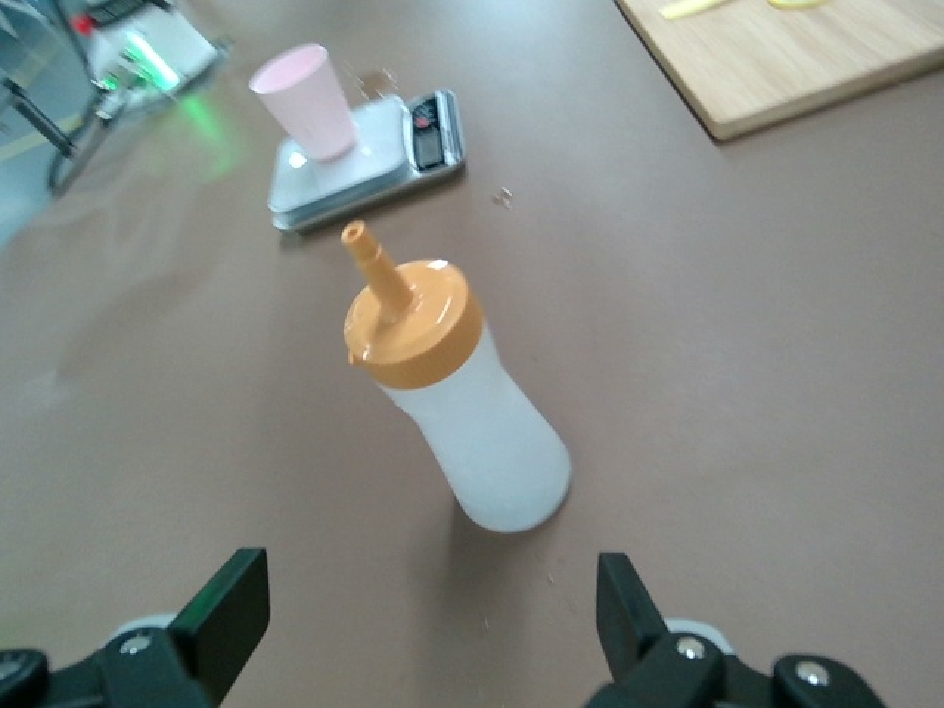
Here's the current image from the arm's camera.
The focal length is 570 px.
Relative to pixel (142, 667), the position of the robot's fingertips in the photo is higher.
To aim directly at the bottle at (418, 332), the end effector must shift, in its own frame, up.
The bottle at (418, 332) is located 0.081 m from the end effector's fingertips.
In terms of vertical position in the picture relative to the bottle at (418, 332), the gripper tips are further down.
